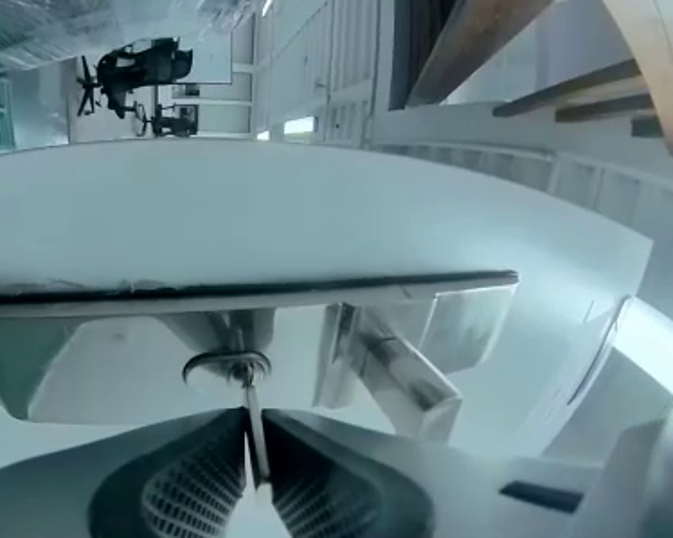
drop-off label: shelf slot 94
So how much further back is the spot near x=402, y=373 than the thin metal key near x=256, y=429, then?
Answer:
4.0cm
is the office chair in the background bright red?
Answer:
No, the office chair is black.
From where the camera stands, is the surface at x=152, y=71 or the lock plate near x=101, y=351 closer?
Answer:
the lock plate near x=101, y=351
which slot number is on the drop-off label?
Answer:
Slot 94
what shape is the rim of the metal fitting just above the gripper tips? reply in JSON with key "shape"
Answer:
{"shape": "round"}
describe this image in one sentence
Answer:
A wrist-camera view of a gripper with dark textured fingers holding a thin metal piece up to a round fitting on a shiny metal plate, with a room and a black office chair in the background.
